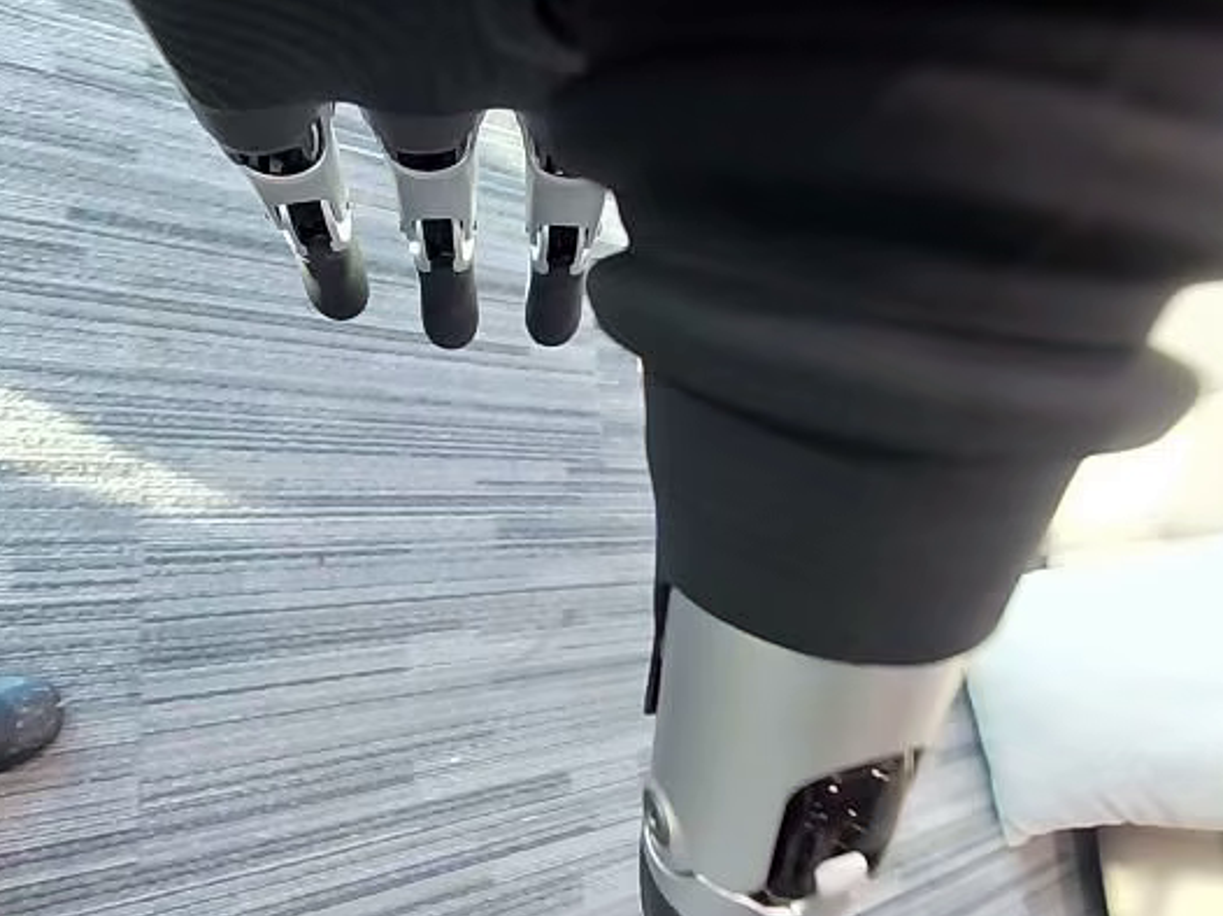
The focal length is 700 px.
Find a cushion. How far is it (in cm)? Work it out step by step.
Position in the image: (1138, 684)
Opposite edges: (1135, 557), (1142, 825)
Size in the image = sqrt((1142 - 1135)**2 + (825 - 557)**2) = 268 px
Real size ~ 38.9 cm
Distance from the camera = focal length * real size / size in the image = 700 * 38.9 / 268 = 101.6 cm
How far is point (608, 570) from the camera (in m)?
0.756
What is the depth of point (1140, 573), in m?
1.033
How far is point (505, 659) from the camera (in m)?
0.673
